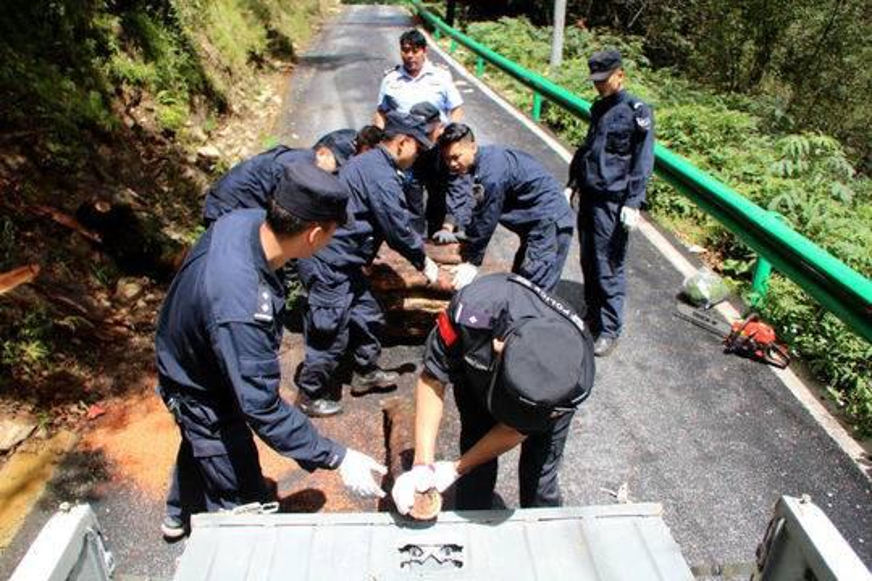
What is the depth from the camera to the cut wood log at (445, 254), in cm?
496.1
